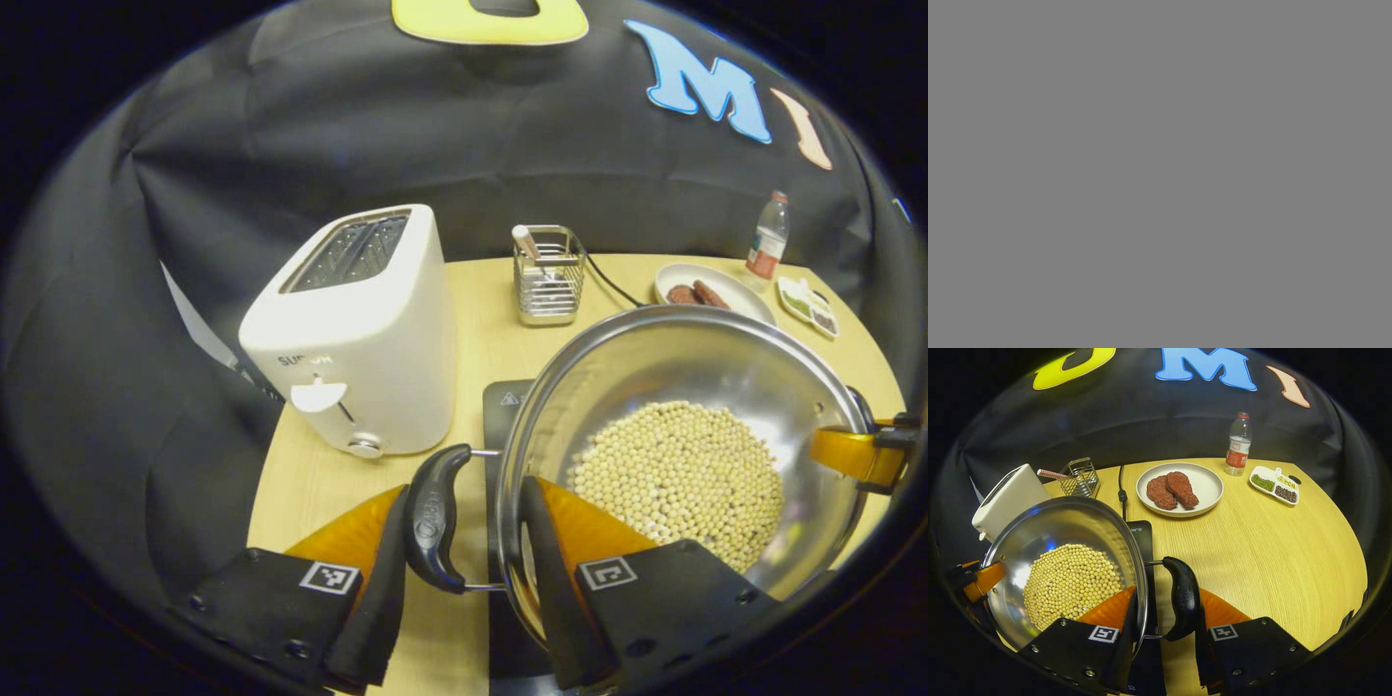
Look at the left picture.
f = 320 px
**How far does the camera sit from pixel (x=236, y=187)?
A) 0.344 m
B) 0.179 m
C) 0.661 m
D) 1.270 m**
A)

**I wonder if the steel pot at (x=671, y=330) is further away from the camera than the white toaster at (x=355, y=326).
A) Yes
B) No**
A)

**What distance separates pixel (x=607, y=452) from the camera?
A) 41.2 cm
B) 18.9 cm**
B)

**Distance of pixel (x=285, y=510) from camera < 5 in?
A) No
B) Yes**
A)

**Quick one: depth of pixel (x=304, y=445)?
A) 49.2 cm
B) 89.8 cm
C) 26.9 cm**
C)

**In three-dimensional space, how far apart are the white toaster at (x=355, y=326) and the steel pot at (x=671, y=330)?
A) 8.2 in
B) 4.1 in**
A)

